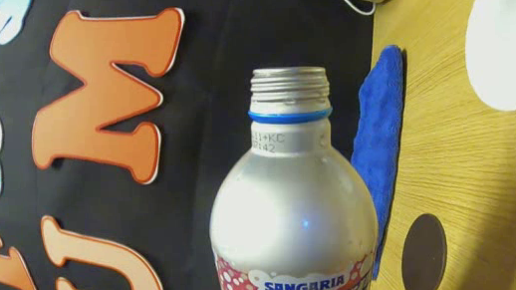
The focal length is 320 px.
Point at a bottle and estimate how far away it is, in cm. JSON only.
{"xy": [294, 211], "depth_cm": 8.8}
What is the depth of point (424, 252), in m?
0.279
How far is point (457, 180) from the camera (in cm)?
24.5
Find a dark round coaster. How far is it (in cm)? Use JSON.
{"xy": [426, 239], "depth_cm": 28.1}
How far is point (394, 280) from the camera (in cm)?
33.5
